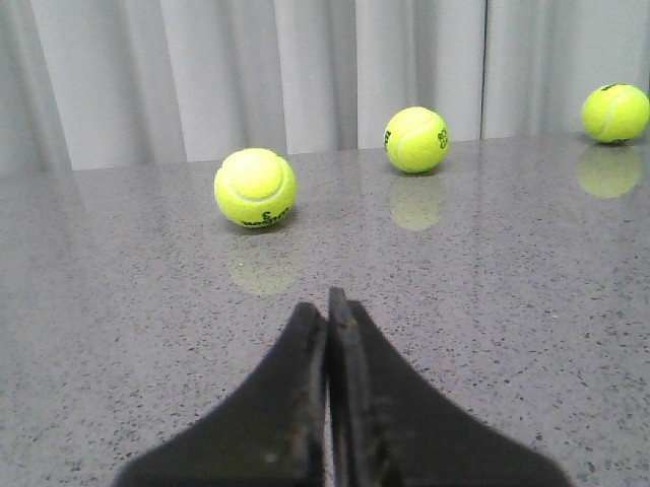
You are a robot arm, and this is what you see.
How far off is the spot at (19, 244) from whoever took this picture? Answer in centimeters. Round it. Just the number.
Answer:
47
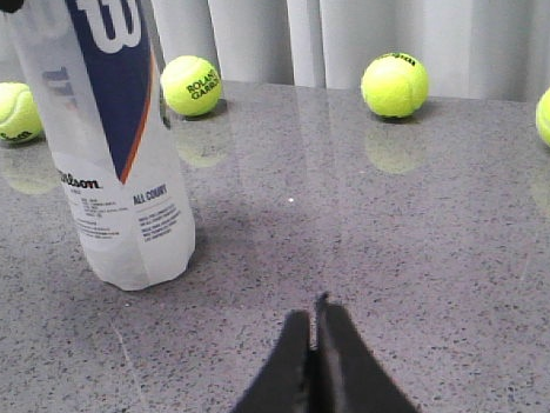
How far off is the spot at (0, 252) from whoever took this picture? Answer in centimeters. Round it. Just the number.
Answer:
46
